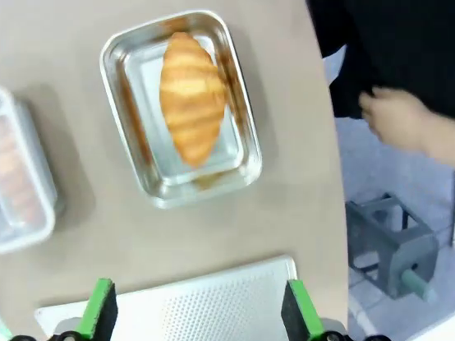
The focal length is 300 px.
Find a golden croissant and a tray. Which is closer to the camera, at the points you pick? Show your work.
Golden croissant: pixel (191, 85), depth ≈ 27.1 cm
Tray: pixel (130, 65), depth ≈ 30.5 cm
Comparison: 27.1 < 30.5
Answer: golden croissant
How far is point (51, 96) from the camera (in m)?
0.319
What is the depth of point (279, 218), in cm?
37.0
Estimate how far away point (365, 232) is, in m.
1.091
